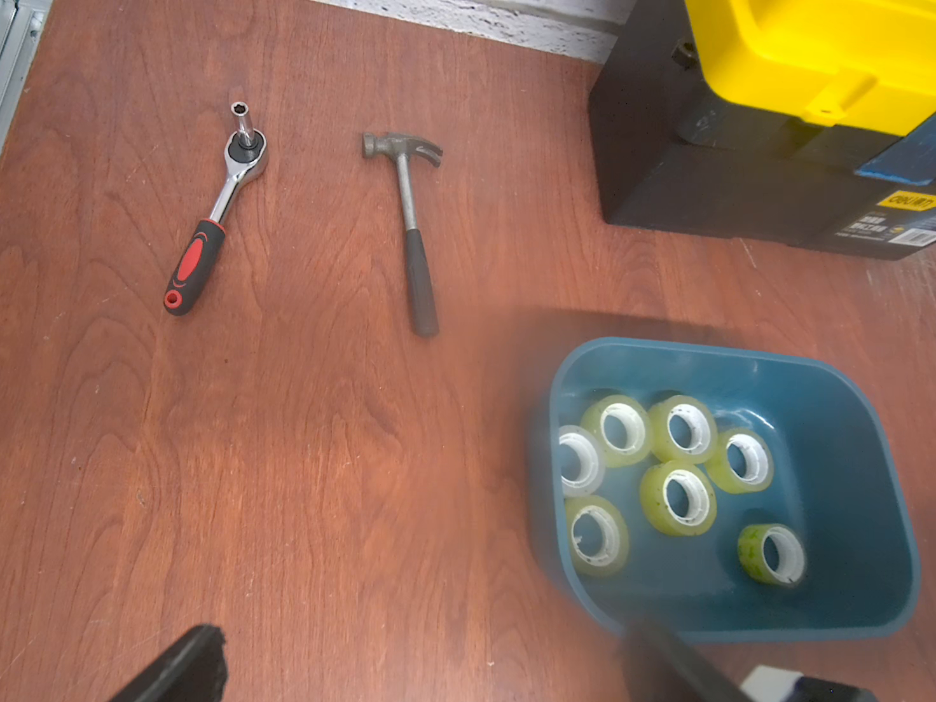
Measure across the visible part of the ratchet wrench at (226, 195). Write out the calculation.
Physical size ≈ 14.5 cm
Opposite edges: (185, 313), (251, 125)
Size in the image = √((251 − 185)² + (313 − 125)²) = 199 px
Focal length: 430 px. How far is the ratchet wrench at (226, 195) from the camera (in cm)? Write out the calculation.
Distance = focal length × physical size ÷ size in the image = 430 × 14.5 ÷ 199 = 31.3 cm
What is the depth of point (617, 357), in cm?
29.1
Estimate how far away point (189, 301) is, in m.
0.290
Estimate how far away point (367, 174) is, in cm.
35.7
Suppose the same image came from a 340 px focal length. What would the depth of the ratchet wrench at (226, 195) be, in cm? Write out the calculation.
Distance = focal length × physical size ÷ size in the image = 340 × 14.5 ÷ 199 = 24.8 cm
